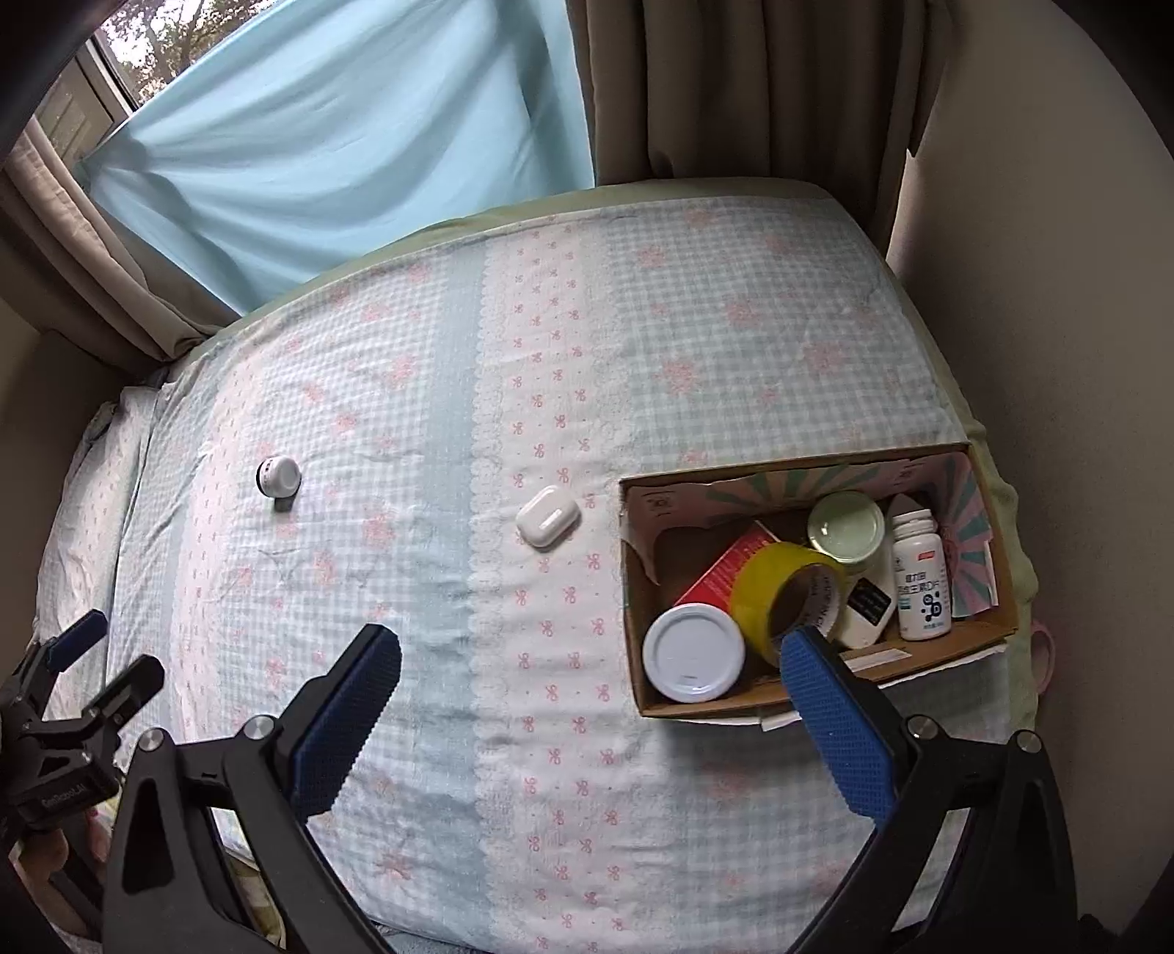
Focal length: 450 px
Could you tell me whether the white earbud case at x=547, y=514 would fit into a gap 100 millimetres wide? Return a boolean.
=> True
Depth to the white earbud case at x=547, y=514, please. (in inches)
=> The camera is 16.2 inches from the white earbud case at x=547, y=514.
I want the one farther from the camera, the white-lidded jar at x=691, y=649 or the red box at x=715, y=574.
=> The red box, by depth.
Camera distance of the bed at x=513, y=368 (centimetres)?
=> About 48.7 centimetres.
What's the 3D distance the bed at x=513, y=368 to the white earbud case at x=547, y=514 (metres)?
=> 0.184 metres
